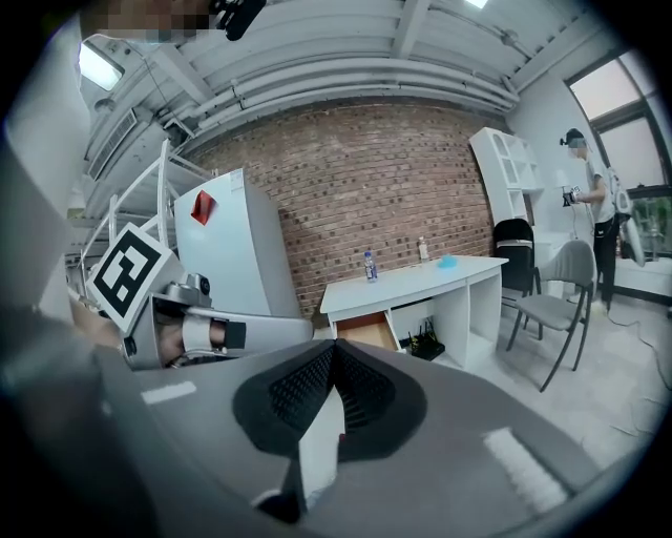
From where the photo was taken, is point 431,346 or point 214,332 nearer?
point 214,332

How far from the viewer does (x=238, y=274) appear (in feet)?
2.31

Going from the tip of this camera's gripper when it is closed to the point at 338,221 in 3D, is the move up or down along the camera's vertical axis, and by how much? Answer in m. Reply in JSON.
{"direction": "up", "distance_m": 0.389}

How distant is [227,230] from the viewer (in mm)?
687

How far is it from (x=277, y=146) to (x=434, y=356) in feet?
7.40

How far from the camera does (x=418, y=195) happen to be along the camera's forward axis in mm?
1253

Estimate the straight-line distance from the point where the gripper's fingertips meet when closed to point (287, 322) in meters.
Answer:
0.04

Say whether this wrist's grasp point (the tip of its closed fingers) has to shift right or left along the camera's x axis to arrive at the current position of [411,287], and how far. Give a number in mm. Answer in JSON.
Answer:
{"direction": "right", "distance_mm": 408}

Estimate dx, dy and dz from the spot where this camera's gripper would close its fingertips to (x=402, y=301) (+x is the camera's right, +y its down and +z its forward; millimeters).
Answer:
(359, 148, 672)

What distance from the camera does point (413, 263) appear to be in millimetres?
1295

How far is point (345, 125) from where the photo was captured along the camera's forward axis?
121.2cm

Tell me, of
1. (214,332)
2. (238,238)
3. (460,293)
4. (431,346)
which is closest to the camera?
(214,332)

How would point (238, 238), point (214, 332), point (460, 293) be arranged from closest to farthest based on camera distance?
1. point (214, 332)
2. point (238, 238)
3. point (460, 293)

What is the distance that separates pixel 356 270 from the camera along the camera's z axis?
130.2cm

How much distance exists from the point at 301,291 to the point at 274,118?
1719 millimetres

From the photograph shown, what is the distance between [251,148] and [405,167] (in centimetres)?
145.6

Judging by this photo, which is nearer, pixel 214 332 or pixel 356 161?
pixel 214 332

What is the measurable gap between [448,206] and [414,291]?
108.3 cm

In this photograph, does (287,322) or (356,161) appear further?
(356,161)

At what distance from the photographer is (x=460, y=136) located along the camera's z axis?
3.902ft

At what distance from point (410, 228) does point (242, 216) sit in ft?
4.06

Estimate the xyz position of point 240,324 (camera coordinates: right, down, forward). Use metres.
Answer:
(-0.073, 0.048, 0.109)

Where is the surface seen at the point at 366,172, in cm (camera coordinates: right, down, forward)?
(27.4, -76.5, 124.6)

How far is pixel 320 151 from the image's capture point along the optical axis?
1236mm

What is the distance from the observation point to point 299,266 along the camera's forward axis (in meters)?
1.30

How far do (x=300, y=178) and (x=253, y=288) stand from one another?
1.01 m

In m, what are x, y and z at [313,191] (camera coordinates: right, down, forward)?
(-0.179, -0.589, 1.262)
